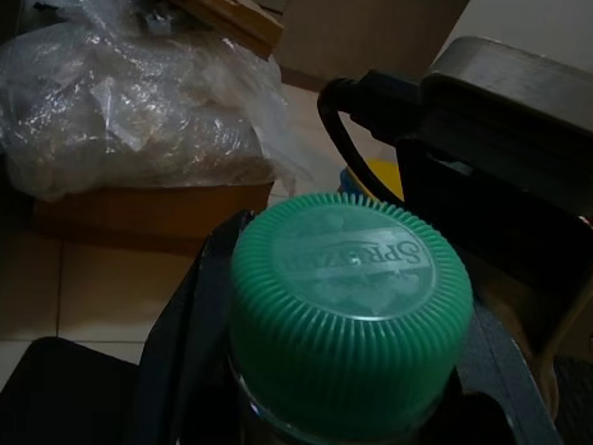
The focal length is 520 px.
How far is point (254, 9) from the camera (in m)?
1.055
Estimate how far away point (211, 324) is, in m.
0.071
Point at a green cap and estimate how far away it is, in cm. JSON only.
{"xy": [350, 310], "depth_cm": 6.1}
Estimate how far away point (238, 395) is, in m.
0.065
